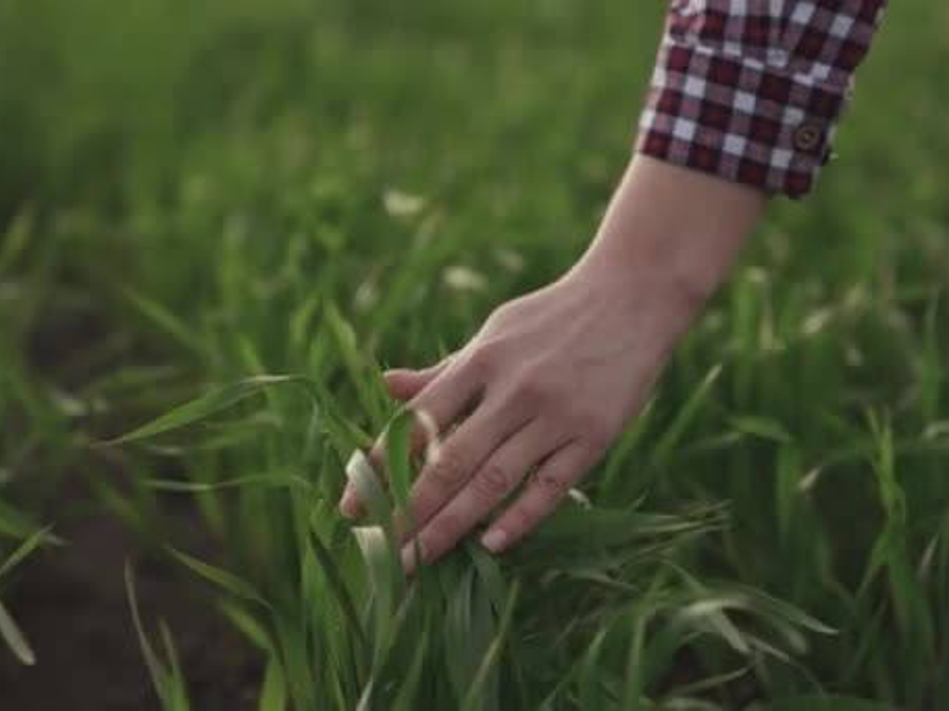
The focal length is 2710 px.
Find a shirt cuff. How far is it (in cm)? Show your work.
Pixel: (741, 117)
Endpoints: (648, 96), (831, 136)
Size in the image = √((831 − 648)² + (136 − 96)²) = 187 px
Physical size ≈ 8.5 cm
Distance from the camera = focal length × physical size ÷ size in the image = 2710 × 8.5 ÷ 187 = 123.2 cm
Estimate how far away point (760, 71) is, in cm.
122.2
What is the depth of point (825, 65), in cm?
122.9
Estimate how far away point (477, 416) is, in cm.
119.2
